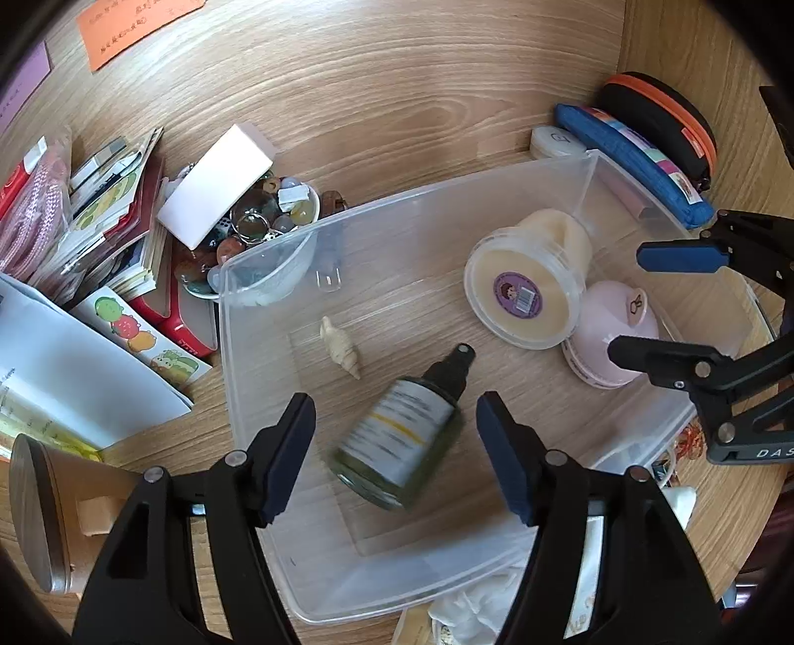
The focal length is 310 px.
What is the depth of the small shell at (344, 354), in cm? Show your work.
Physical span: about 4.4 cm
Edge pixels: (322, 317), (359, 379)
Span in the image = sqrt((359 - 322)^2 + (379 - 317)^2) = 72 px
Distance = focal length * physical span / span in the image = 310 * 4.4 / 72 = 18.9 cm
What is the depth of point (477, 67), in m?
0.196
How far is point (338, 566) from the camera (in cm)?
12.3
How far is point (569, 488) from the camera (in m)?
0.059
